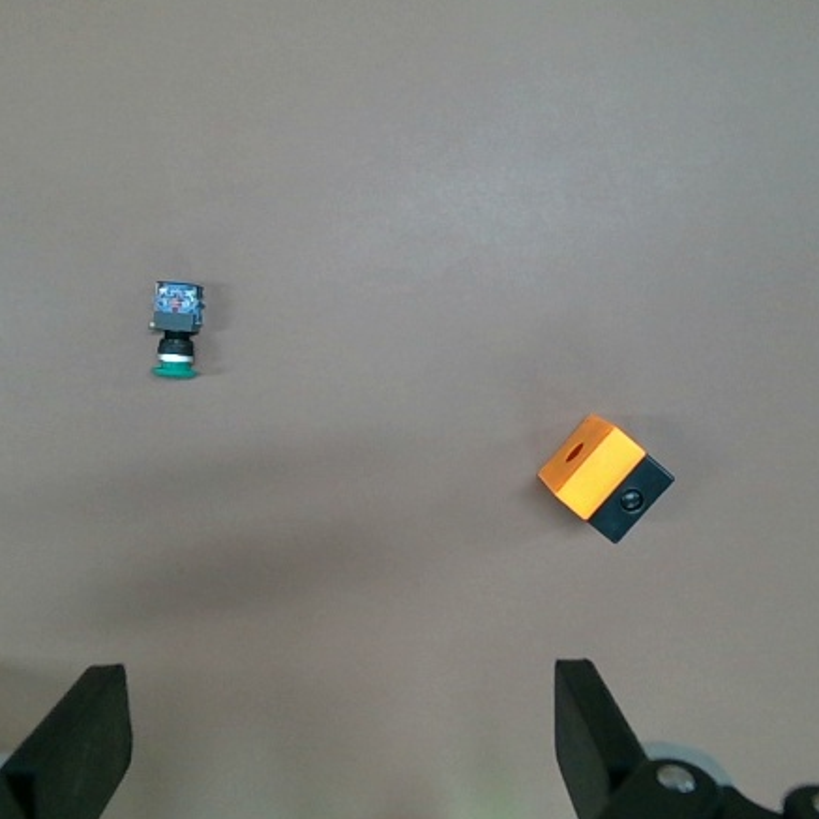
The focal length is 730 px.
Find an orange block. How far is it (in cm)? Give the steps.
Location: (596, 458)
Edges: (560, 500), (621, 431)
Span in the image = sqrt((621 - 560)^2 + (500 - 431)^2) = 92 px
Actual span: about 7.2 cm
Depth = focal length * actual span / span in the image = 730 * 7.2 / 92 = 57.1 cm
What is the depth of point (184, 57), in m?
0.594
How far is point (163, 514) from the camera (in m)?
0.650
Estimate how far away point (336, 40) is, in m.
0.593
